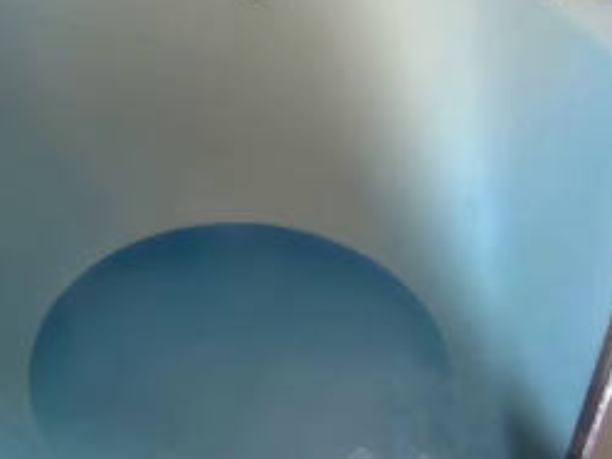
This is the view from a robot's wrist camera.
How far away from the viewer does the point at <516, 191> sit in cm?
About 6.9 cm.
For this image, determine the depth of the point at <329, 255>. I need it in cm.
About 7.1 cm.
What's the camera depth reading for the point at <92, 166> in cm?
The depth is 6.6 cm.
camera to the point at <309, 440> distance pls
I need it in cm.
I'd say 8.0 cm.
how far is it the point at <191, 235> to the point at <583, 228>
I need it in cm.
The distance is about 3.4 cm.
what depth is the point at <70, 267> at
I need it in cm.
7.0 cm.
